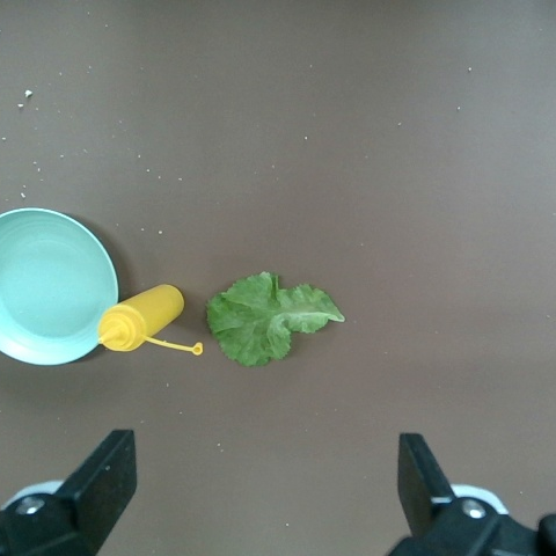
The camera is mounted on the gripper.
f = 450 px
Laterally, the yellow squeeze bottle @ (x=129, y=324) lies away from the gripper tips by 15.1cm to the left.
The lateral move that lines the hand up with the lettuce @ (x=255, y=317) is 4.2cm to the left.
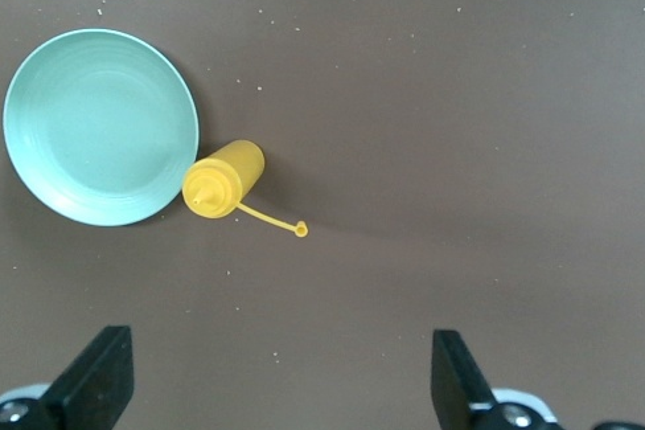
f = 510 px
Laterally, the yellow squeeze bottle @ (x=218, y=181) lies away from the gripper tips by 6.4cm to the left.
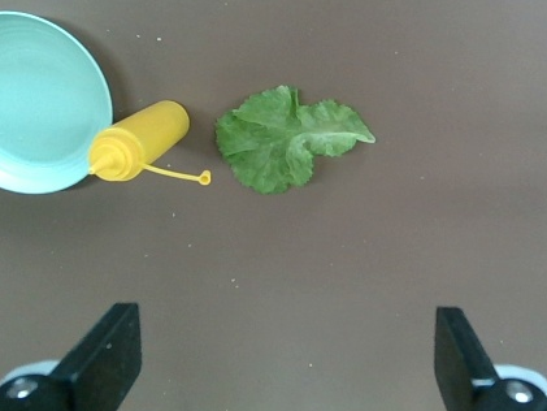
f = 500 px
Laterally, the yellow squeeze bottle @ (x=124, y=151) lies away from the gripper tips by 15.2cm to the left.
